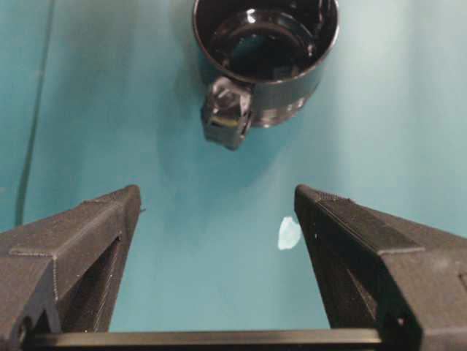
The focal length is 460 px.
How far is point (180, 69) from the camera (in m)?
0.293
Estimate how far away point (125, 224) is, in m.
0.146
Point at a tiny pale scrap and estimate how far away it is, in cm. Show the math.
Location: (289, 234)
Opposite edges: (290, 216), (290, 249)
Apparent span = 249 - 216 = 33 px
Real span ≈ 1.9 cm
Distance from the camera = focal length * real span / apparent span = 460 * 1.9 / 33 = 26.5 cm
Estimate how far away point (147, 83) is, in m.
0.291
